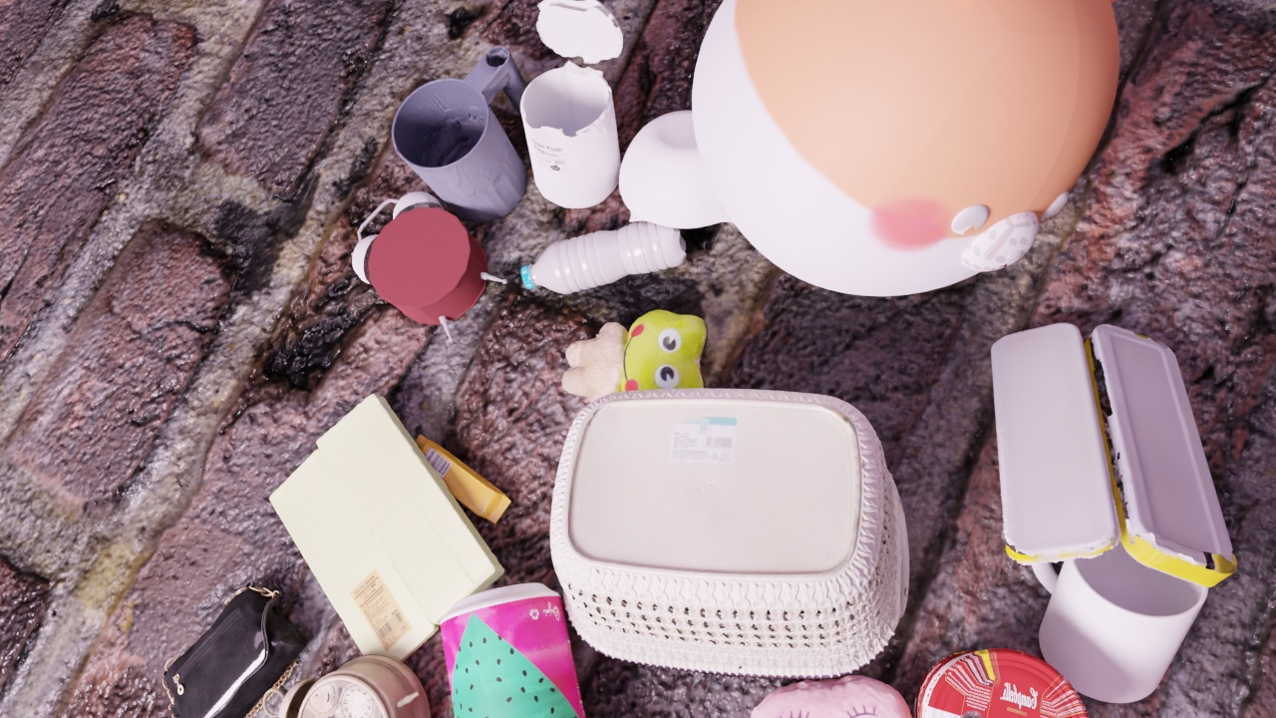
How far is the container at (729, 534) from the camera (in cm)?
62.1
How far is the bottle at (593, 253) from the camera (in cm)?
75.5
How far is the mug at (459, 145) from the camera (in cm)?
78.1
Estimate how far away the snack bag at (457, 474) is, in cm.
73.7
